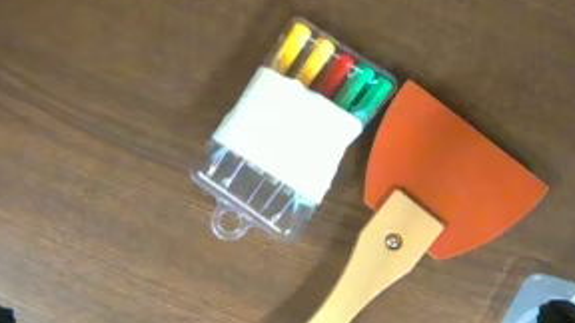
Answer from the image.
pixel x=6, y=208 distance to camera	39.2 cm
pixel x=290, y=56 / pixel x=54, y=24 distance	14.8 cm
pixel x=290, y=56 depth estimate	37.0 cm
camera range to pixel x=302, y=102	35.4 cm
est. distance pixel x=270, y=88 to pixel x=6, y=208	17.7 cm
